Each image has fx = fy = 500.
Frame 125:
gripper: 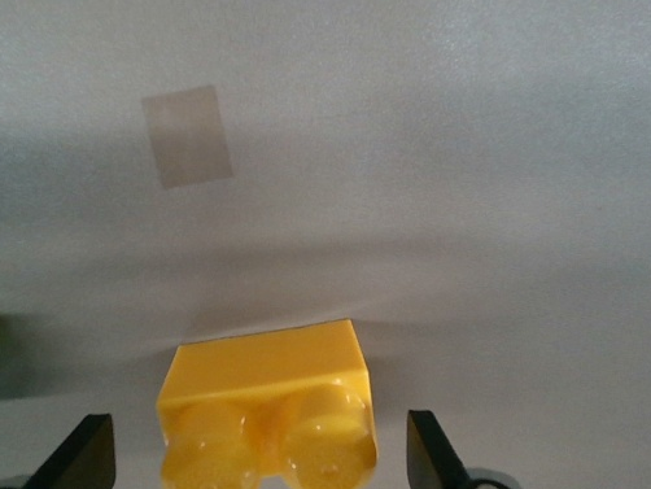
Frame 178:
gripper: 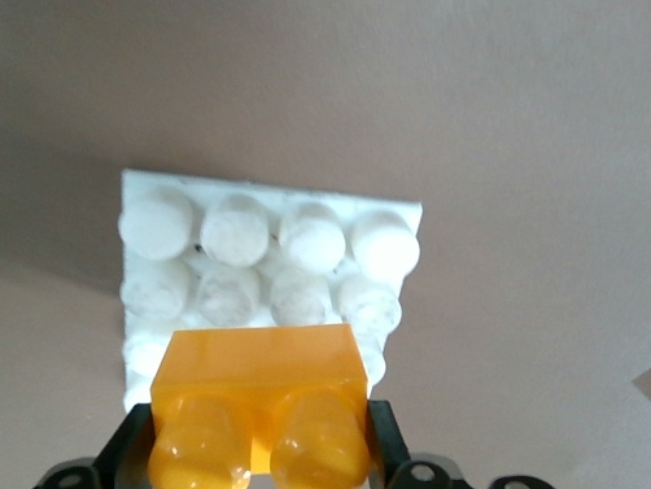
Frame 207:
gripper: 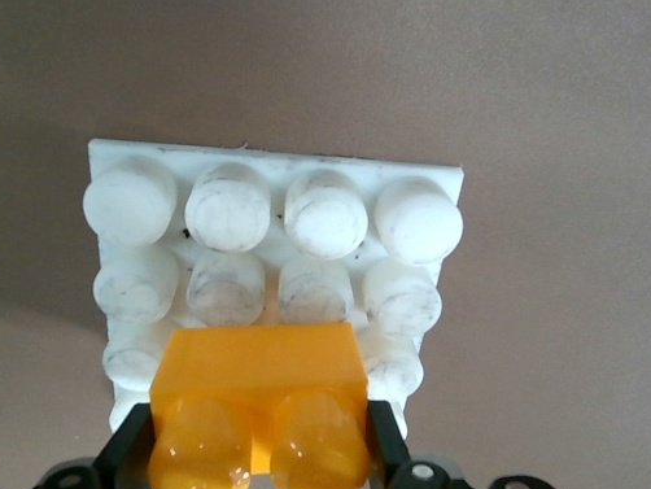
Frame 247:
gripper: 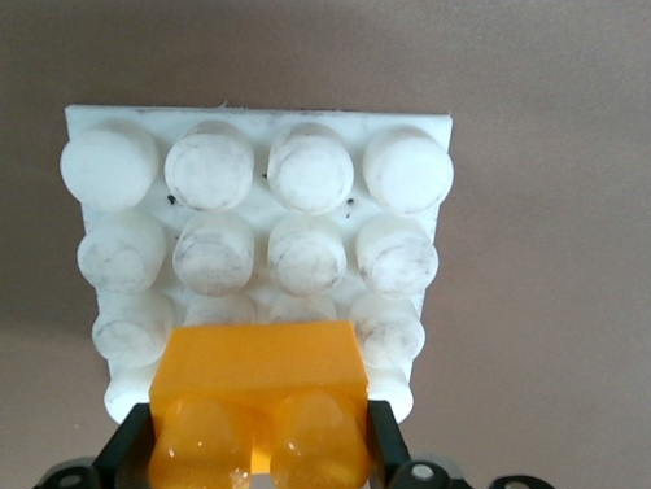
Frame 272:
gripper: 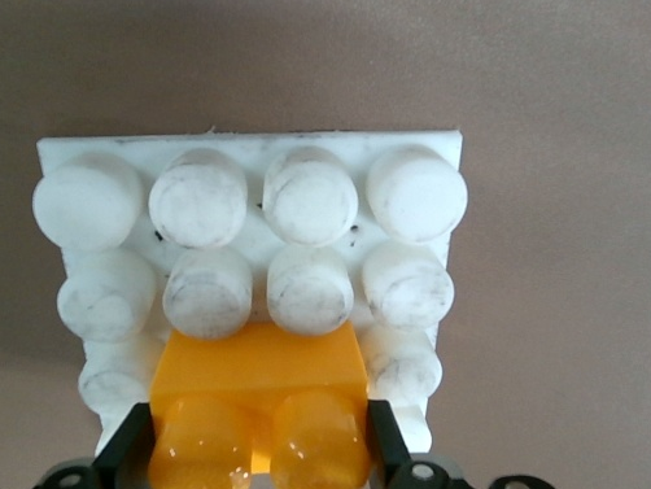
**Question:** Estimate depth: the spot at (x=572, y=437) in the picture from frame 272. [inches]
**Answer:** 9.3 inches

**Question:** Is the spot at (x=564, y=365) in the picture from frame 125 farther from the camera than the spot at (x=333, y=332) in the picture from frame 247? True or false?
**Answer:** true

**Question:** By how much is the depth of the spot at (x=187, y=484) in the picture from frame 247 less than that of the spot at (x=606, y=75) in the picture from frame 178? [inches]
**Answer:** 3.4 inches

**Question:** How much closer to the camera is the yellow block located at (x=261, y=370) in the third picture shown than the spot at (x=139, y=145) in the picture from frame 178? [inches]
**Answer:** 2.1 inches

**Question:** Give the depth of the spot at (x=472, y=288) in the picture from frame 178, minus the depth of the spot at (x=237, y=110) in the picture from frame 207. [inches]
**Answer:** 3.6 inches

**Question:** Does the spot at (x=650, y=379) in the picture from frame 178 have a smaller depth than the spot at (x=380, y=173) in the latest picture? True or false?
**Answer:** false

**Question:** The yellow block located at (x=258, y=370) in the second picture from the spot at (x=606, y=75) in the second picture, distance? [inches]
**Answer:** 7.3 inches

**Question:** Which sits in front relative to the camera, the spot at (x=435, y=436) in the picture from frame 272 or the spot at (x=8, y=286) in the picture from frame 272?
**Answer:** the spot at (x=8, y=286) in the picture from frame 272

